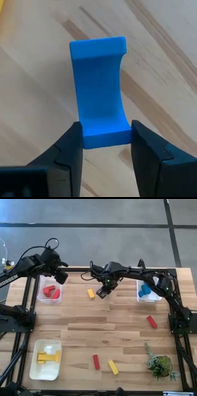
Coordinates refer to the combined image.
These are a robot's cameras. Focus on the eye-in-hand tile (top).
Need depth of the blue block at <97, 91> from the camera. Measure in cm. 10.5 centimeters
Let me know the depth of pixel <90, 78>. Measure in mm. 103 millimeters
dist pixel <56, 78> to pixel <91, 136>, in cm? 6.8 centimeters
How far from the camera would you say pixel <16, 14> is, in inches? 4.9 inches
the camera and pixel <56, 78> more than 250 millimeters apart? No
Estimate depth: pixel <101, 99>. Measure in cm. 10.6 centimeters
